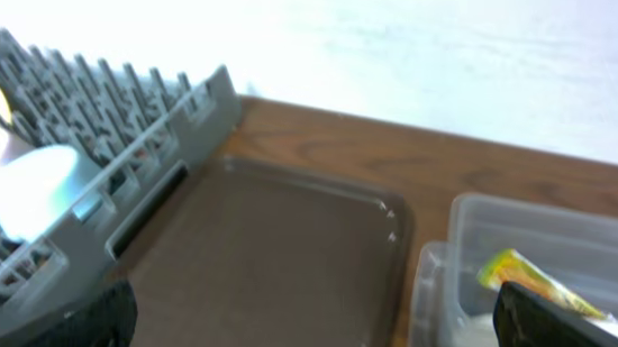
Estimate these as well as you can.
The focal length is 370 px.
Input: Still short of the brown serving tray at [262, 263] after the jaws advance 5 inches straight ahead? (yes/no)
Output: yes
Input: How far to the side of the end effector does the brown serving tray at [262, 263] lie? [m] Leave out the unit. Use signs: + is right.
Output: -0.056
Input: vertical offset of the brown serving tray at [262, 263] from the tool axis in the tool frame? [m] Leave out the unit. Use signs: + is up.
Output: -0.186
